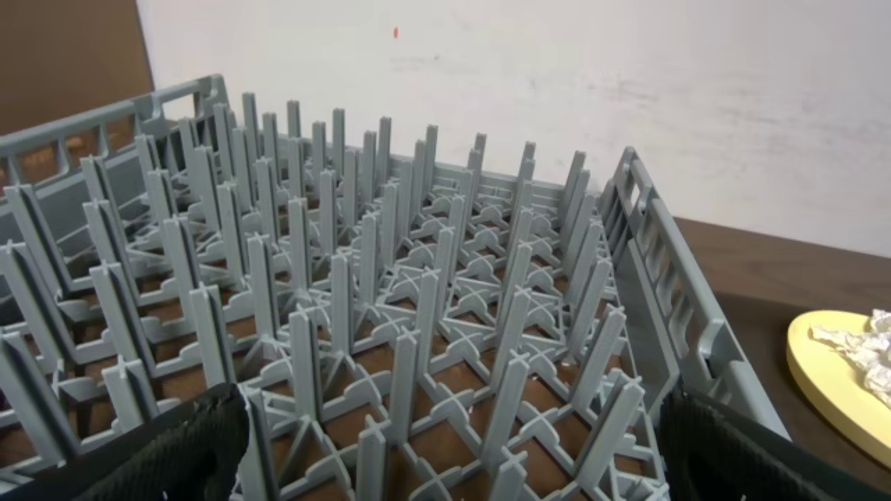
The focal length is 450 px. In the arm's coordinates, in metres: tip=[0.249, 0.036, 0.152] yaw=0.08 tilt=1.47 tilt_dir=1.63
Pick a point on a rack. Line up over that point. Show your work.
Rack: pixel (419, 320)
Spot straight below the gripper: below the picture
Offset right in the picture ~ -0.003 m
Offset up in the picture ~ 0.147 m
Picture right, in the arm's axes = (cos(yaw), sin(yaw)) = (cos(0.08), sin(0.08)) = (0.997, 0.080)
Picture up, in the arm's axes = (-sin(yaw), cos(yaw)) = (-0.080, 0.997)
Move = offset right * picture right + offset up * picture up = -0.003 * (0.997, 0.080) + 0.147 * (-0.080, 0.997) = (-0.015, 0.146) m
Goal = tip + move = (0.249, 0.036) + (-0.015, 0.146) = (0.234, 0.182) m
Distance to move = sqrt((-0.015)**2 + 0.146**2) = 0.147 m
Lined up already (within 0.02 m)? 0.147 >= 0.02, so no
